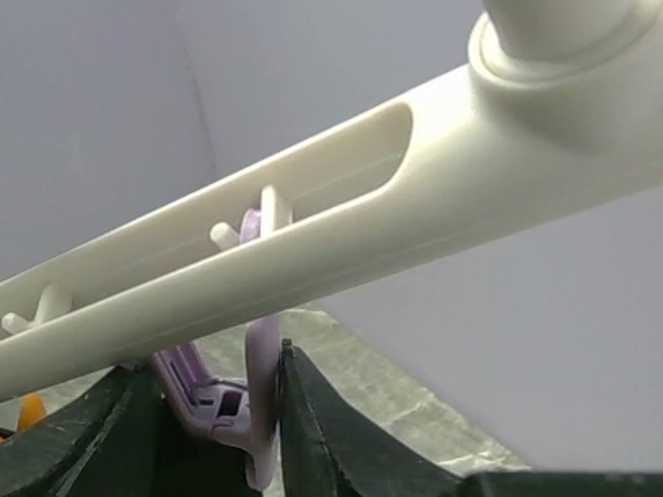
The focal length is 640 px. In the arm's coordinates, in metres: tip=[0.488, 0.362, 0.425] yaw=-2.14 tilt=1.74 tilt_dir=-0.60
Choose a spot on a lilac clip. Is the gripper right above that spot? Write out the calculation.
Lilac clip: pixel (222, 411)
Going straight down, the gripper lands at: (217, 361)
Error right in the image ≈ 0.000 m
Error up in the image ≈ -0.009 m
Image right, in the arm's axes = (cos(yaw), sin(yaw)) = (cos(-2.14), sin(-2.14)) = (-0.539, -0.842)
Image up, in the arm's axes = (-sin(yaw), cos(yaw)) = (0.842, -0.539)
Move = error right × image right + error up × image up = 0.000 × (-0.539, -0.842) + (-0.009) × (0.842, -0.539) = (-0.008, 0.005) m
New position = tip + move = (0.488, 0.362) + (-0.008, 0.005) = (0.480, 0.367) m
Length of the move = √((-0.008)² + 0.005²) = 0.009 m
Lined up (within 0.02 m)? 0.009 < 0.02, so yes
